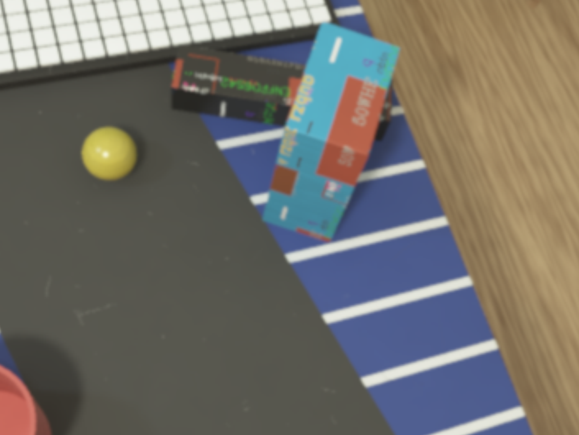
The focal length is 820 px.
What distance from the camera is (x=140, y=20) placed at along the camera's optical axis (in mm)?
743

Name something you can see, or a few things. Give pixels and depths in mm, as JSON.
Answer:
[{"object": "ball", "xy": [109, 153], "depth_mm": 658}, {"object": "keyboard", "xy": [118, 7], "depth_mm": 746}]

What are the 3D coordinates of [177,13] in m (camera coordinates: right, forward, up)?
(-0.100, 0.751, 0.184)

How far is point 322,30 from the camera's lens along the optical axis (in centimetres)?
59.5

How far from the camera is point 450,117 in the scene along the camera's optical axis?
1.661 m

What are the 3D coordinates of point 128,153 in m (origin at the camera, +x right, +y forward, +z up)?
(-0.129, 0.667, 0.051)

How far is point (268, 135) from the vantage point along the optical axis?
28.78 inches

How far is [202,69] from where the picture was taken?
0.706 m

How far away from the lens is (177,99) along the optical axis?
0.712 metres

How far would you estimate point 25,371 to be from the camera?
0.618 meters

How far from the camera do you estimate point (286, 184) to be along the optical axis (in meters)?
0.627
